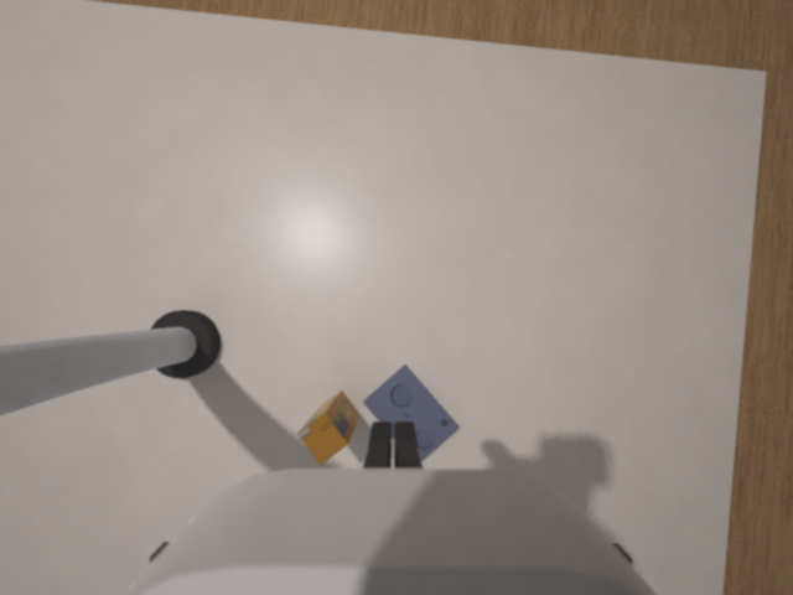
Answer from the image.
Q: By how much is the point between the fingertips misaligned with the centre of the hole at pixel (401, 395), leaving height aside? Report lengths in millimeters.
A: 53
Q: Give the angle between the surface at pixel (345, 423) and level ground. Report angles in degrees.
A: 90
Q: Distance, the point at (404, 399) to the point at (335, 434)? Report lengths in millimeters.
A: 123
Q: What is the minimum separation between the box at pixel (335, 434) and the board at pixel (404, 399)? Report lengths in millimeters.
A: 15
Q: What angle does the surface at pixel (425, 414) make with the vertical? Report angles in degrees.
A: 90
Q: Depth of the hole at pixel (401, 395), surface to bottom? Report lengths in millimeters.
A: 7
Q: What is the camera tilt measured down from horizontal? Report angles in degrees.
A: 88
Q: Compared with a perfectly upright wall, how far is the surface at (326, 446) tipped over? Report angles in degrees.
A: 90
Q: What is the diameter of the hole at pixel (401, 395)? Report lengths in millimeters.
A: 30
